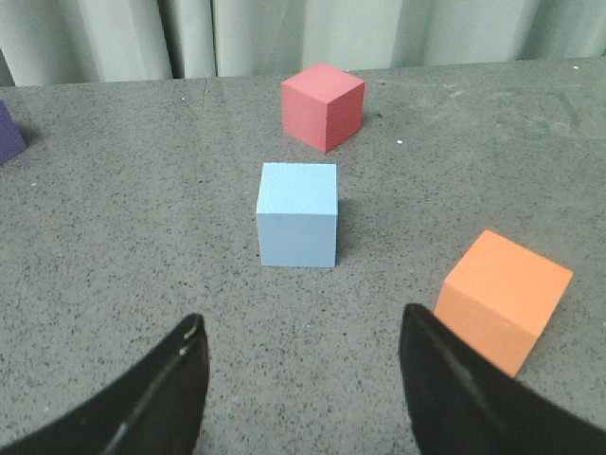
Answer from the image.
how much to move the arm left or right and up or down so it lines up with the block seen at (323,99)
1.7 cm right, then 1.9 cm up
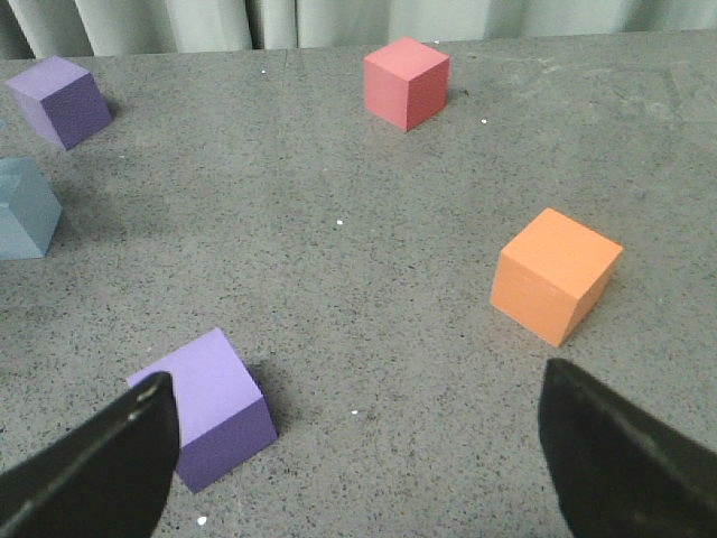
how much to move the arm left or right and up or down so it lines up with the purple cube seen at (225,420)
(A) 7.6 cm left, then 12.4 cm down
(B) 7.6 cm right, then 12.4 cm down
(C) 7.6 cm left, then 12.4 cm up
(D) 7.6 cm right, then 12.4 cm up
A
